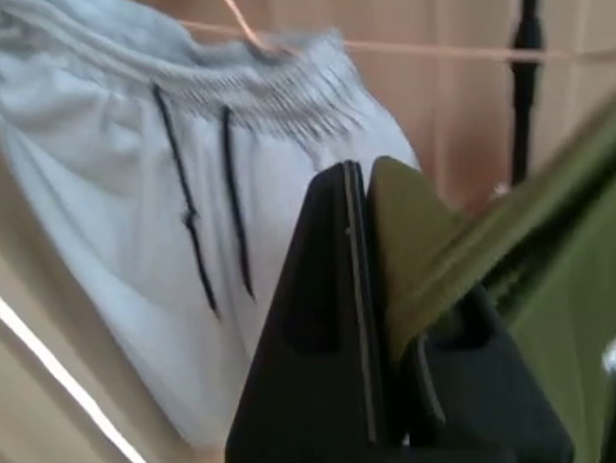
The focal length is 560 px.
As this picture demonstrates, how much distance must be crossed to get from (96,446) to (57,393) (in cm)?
13.7

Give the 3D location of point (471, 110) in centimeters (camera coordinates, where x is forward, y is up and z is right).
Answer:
(86.3, 19.0, 25.6)

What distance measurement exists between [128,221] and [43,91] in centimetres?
12.7

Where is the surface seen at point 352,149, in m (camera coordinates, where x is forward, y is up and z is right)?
(0.277, 0.041, 0.022)

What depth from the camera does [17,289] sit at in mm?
589

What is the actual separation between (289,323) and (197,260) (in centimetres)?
35.8

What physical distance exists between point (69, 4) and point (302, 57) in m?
0.189

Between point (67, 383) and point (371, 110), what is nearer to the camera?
point (371, 110)

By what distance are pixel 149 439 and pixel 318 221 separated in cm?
84.0

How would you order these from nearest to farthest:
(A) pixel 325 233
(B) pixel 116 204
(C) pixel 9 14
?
(A) pixel 325 233 < (C) pixel 9 14 < (B) pixel 116 204

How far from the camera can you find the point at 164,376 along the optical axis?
0.640 metres

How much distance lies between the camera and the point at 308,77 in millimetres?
262

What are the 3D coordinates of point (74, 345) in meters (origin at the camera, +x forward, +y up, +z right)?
(0.672, -0.134, -0.275)

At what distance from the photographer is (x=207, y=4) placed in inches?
22.66

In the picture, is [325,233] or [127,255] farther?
[127,255]

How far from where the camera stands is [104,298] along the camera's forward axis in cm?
59.2

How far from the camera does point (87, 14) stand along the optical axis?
1.144 ft

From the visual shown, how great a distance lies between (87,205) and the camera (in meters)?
0.501

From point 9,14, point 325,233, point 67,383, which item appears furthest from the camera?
point 67,383

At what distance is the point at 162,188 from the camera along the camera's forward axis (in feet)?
1.333

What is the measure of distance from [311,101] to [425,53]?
1.807 feet

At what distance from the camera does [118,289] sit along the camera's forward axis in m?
0.571

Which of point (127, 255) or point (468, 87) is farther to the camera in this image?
point (468, 87)
